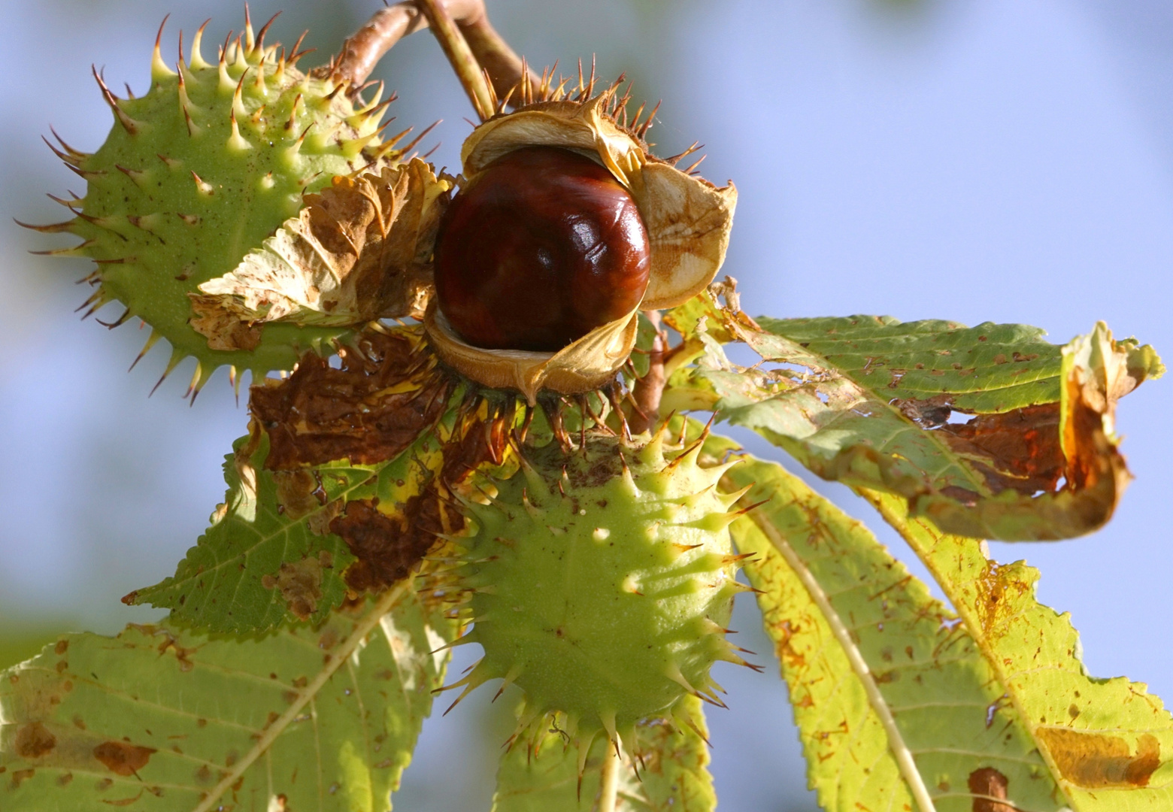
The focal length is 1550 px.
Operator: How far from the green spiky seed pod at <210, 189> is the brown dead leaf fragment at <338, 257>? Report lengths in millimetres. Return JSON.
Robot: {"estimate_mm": 25}
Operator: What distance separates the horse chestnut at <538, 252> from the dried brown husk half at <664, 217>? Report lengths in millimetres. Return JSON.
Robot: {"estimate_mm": 27}
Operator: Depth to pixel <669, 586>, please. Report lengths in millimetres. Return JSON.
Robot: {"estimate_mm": 219}
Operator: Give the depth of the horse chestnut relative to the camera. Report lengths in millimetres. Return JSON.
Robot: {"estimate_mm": 226}
